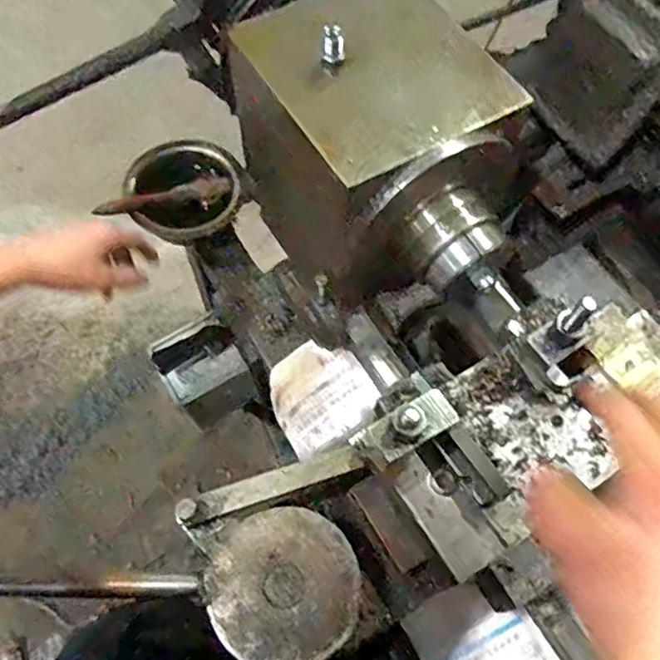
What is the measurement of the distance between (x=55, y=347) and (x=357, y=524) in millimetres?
1167

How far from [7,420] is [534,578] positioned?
123.5 cm

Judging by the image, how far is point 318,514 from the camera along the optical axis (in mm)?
426

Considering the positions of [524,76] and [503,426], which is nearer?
[503,426]

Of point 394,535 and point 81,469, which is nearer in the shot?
point 394,535

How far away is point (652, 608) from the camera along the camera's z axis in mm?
245

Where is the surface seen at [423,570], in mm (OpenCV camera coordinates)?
(64, 164, 422)

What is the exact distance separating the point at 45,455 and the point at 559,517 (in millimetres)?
1302

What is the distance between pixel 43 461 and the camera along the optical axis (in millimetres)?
1337

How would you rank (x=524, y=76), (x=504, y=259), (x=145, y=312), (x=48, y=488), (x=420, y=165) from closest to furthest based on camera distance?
(x=420, y=165) → (x=524, y=76) → (x=504, y=259) → (x=48, y=488) → (x=145, y=312)

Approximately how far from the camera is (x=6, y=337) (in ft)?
4.670

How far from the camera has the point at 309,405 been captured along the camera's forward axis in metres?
0.635

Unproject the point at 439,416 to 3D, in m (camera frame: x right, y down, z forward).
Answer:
(0.068, 0.054, 0.383)

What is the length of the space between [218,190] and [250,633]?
489 millimetres

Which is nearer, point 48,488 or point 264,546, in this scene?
point 264,546

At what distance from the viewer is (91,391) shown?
138.3 cm

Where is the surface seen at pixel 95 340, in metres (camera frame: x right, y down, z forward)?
(-0.556, 0.025, 1.462)

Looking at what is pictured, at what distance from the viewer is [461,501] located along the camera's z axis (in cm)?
40.5

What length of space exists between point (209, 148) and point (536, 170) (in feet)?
1.202

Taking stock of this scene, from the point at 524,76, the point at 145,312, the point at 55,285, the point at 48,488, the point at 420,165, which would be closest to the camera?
the point at 420,165

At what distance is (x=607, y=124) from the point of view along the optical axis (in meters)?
0.567

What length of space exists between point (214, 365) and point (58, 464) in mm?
805

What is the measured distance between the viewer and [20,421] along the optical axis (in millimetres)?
1343
